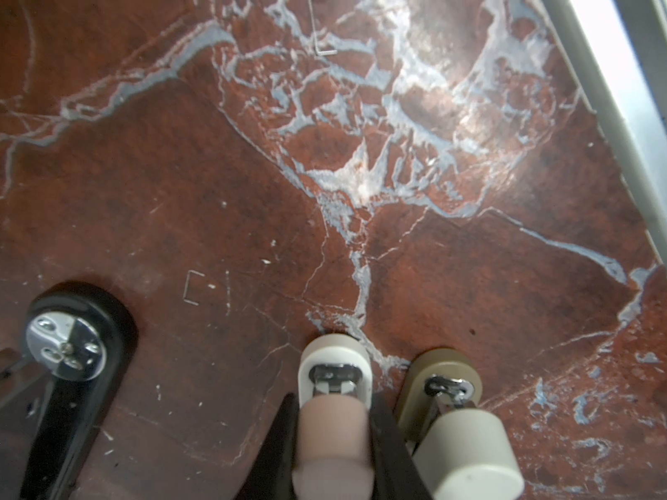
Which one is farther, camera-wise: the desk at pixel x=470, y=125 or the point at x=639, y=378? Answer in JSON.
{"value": "point at x=639, y=378"}
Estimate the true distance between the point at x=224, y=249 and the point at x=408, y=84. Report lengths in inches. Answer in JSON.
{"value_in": 3.1}
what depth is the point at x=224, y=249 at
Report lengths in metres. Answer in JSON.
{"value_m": 0.101}
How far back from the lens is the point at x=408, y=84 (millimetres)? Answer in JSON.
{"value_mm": 82}
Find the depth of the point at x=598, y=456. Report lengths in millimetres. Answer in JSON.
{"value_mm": 127}
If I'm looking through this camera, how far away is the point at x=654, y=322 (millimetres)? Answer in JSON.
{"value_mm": 104}
